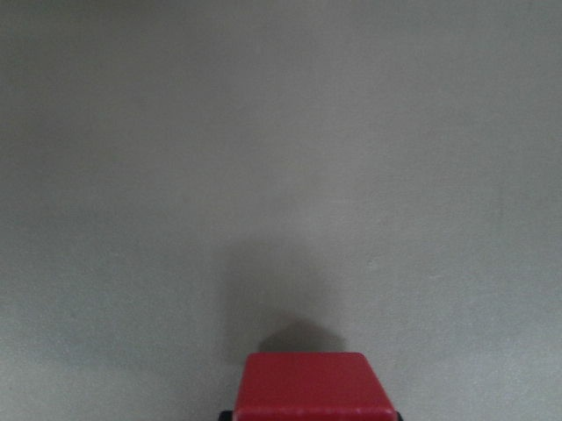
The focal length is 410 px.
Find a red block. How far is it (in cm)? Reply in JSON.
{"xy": [285, 386], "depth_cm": 12.9}
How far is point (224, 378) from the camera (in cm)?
17.6
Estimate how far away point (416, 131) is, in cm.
17.8
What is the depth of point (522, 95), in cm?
18.0
